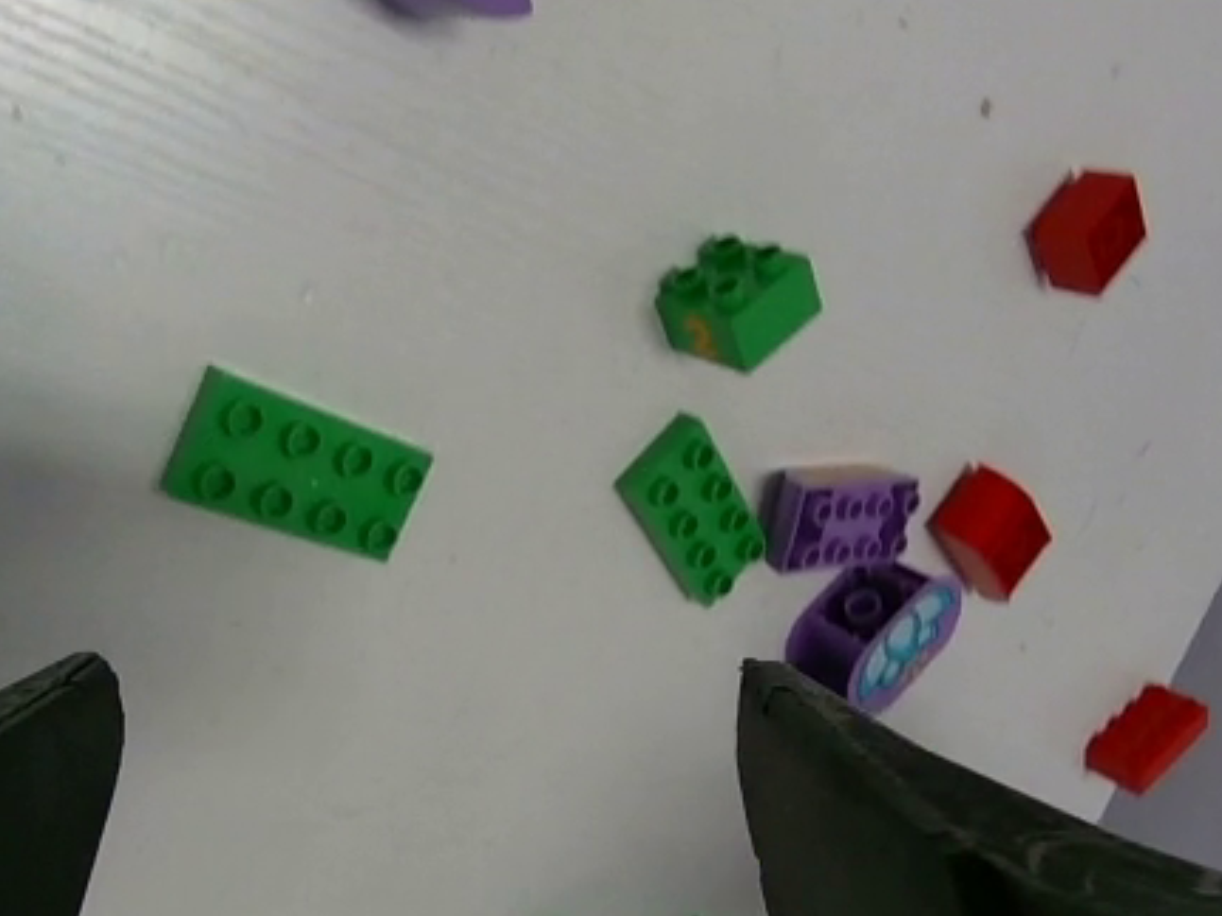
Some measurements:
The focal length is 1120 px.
In terms of the image's left and right, which way does the red lego at (985, 526) go to reach the green lego at (267, 460)?
A: left
B: right
A

When the green lego at (267, 460) is moved over to the red lego at (985, 526), does it end up farther from the camera or closer to it?
A: closer
B: farther
B

Is the green lego at (267, 460) more than 6.9 centimetres wide from edge to edge?
A: No
B: Yes
A

